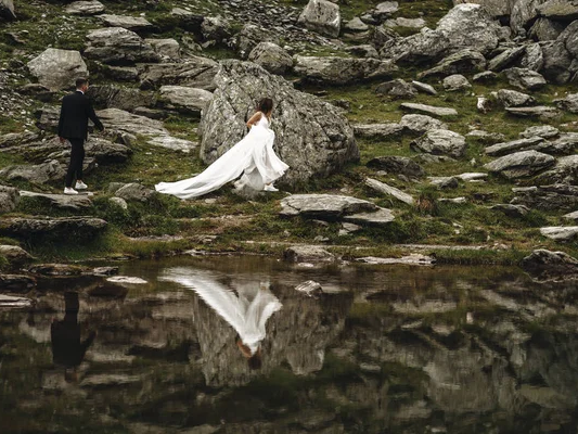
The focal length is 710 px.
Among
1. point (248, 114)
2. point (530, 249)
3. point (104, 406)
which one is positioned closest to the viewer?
point (104, 406)

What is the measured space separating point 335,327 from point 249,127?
14.7 m

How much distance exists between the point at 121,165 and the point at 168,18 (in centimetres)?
2193

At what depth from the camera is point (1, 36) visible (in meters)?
37.8

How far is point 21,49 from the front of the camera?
37.0 metres

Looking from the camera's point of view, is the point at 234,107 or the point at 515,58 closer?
the point at 234,107

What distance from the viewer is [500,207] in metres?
23.4

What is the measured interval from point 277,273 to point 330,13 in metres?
39.5

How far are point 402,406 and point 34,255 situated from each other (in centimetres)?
1013

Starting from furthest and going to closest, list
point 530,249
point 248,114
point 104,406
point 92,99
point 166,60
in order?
point 166,60 > point 92,99 > point 248,114 > point 530,249 > point 104,406

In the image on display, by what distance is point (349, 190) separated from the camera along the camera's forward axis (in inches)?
985

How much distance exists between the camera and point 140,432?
6.32 m

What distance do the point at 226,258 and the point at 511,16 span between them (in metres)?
39.5

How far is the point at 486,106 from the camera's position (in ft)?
122

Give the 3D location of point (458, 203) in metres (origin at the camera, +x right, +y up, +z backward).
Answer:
(5.76, 0.46, -24.03)

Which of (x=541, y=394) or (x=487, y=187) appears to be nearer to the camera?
(x=541, y=394)

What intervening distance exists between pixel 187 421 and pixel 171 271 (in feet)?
27.5

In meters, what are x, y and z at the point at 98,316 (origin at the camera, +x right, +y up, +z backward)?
(-2.82, -1.47, -10.48)

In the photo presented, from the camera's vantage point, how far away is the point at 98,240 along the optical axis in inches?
647

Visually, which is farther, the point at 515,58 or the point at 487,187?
the point at 515,58

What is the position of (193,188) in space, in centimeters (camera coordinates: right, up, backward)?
(-311, 94, -2308)

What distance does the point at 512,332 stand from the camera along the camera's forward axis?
10.7m

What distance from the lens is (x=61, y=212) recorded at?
58.5 ft
